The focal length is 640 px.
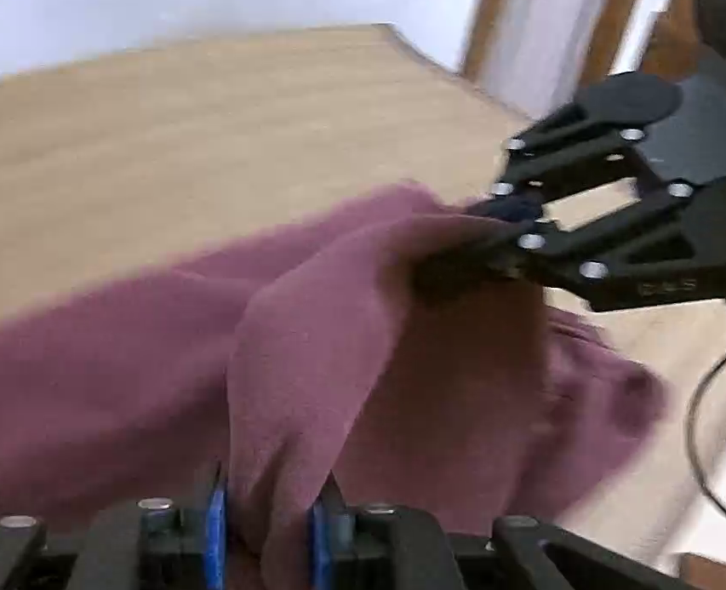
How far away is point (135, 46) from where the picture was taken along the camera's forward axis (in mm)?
803

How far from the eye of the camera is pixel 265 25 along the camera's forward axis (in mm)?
950

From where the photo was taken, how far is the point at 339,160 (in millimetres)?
684

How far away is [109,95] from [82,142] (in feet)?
0.378

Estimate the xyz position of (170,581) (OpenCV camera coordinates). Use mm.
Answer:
(-31, 47, 94)

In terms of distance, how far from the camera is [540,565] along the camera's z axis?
0.083 metres

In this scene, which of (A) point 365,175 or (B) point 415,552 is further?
(A) point 365,175

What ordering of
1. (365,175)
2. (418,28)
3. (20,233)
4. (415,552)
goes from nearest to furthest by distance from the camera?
(415,552)
(20,233)
(365,175)
(418,28)

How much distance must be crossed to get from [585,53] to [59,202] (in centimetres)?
195.2

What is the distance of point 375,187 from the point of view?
66.1 cm

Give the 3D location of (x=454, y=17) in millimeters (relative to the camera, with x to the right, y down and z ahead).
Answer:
(217, -610, 1308)

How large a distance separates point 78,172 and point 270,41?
452 millimetres

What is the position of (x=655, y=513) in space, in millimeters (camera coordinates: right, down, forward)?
(238, 168, 449)

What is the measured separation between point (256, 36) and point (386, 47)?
21.6cm

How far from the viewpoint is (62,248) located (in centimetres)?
48.5

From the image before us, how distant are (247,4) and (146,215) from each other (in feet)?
1.700

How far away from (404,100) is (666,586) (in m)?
0.827

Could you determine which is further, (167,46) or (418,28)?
(418,28)

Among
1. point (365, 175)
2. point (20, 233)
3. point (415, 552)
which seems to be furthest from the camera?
point (365, 175)

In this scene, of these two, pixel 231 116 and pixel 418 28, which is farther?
pixel 418 28

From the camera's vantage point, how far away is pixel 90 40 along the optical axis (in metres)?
0.737

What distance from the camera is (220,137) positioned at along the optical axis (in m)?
0.665

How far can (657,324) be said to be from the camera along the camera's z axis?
63.1 centimetres
